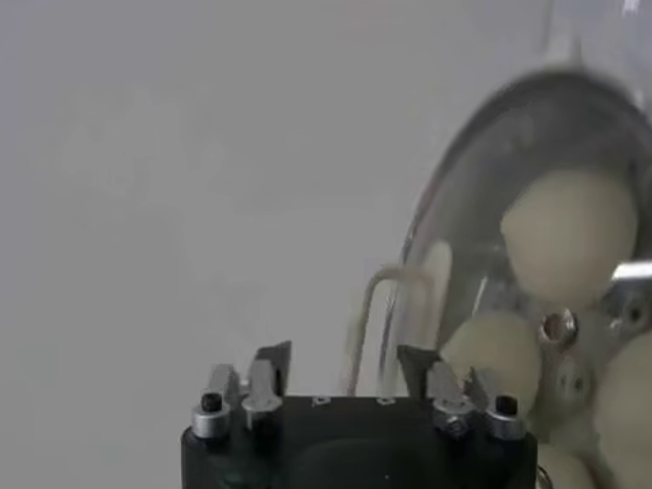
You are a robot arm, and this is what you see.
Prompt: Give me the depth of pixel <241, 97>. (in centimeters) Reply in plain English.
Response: In this image, the depth of pixel <241, 97> is roughly 56 cm.

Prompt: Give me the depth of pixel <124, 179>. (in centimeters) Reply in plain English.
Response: In this image, the depth of pixel <124, 179> is roughly 53 cm.

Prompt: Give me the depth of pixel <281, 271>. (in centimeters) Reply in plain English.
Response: In this image, the depth of pixel <281, 271> is roughly 55 cm.

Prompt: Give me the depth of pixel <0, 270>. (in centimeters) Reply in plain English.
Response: In this image, the depth of pixel <0, 270> is roughly 50 cm.

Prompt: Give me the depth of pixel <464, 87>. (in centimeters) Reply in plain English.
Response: In this image, the depth of pixel <464, 87> is roughly 61 cm.

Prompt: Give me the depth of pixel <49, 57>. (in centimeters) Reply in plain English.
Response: In this image, the depth of pixel <49, 57> is roughly 53 cm.

